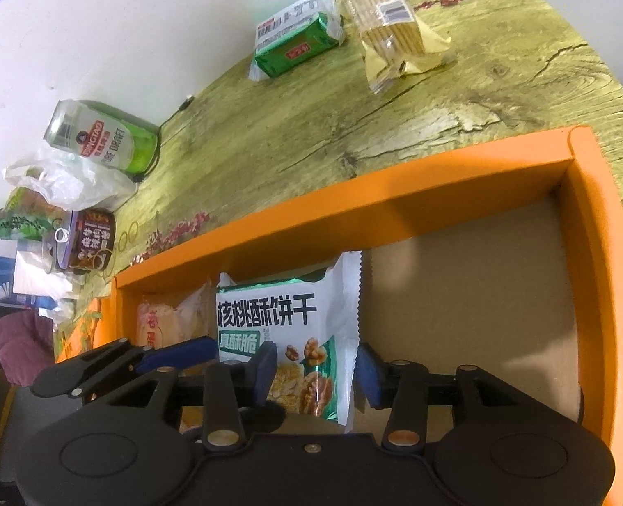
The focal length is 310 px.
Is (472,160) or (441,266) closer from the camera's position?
(472,160)

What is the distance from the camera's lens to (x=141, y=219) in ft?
1.167

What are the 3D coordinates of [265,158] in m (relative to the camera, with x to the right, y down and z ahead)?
(-0.038, -0.079, 0.246)

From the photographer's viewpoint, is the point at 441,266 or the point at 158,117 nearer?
the point at 441,266

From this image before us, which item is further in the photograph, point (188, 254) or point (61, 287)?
point (61, 287)

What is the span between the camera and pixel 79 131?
26.6cm

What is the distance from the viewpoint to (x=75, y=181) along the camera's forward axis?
0.303m

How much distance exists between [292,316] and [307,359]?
0.080 ft

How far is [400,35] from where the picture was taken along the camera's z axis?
0.497 ft

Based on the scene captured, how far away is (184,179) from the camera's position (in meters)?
0.312

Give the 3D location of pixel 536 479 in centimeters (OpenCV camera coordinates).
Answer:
(4.2, 4.1, 3.4)

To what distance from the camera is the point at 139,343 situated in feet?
0.794

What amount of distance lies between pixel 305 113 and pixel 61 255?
41.1cm

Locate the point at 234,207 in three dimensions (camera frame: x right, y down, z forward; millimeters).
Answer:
(-65, -39, 254)

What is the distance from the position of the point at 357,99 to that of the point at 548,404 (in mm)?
231

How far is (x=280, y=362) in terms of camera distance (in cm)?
16.0

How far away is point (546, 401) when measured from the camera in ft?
0.355

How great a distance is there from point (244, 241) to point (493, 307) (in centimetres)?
13.7

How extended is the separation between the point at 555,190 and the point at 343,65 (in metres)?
0.188

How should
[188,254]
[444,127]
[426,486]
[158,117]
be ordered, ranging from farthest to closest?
[158,117] > [188,254] > [444,127] > [426,486]

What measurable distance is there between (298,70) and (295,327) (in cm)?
22.5

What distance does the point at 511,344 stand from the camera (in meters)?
0.126

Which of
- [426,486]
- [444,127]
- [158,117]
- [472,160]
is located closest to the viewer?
[426,486]
